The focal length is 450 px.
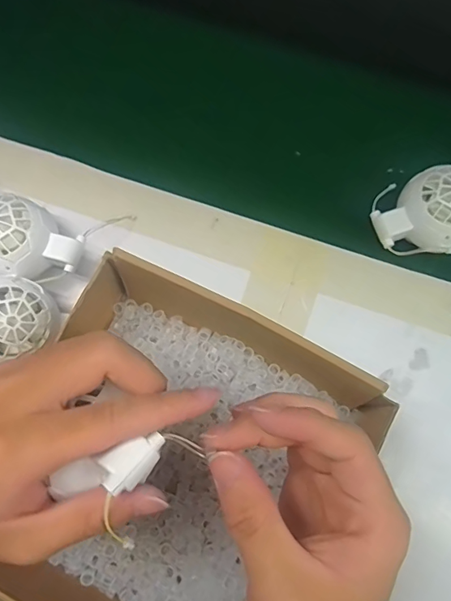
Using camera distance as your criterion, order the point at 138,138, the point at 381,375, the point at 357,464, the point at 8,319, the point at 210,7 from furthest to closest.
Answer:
the point at 138,138 → the point at 210,7 → the point at 381,375 → the point at 8,319 → the point at 357,464

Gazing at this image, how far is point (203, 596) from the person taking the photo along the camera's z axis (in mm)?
280

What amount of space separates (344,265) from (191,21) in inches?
14.36

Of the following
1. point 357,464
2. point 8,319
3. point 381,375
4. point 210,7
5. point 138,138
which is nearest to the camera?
point 357,464

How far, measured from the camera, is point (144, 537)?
0.300m

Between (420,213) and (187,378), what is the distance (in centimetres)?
21.0

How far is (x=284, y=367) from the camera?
0.325 meters

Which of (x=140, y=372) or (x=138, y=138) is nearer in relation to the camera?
(x=140, y=372)

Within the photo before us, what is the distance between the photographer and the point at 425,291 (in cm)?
34.7

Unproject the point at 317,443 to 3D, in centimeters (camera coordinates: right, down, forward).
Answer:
(3.7, 5.7, 17.5)

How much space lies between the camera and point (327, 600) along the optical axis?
0.561 feet

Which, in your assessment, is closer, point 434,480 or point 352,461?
point 352,461

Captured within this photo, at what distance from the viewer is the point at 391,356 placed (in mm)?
338

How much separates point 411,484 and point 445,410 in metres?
0.060

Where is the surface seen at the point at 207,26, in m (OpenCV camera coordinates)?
(-0.020, -0.308, 0.531)

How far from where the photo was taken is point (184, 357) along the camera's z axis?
0.325 m

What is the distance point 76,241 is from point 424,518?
32.1 cm

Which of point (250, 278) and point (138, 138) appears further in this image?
point (138, 138)

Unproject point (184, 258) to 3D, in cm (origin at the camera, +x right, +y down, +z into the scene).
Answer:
(-3.3, -3.3, 36.9)

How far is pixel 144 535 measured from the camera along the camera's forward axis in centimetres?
30.0

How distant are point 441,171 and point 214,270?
184mm

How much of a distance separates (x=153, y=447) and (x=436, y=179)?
27.7 centimetres

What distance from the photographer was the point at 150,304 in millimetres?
340
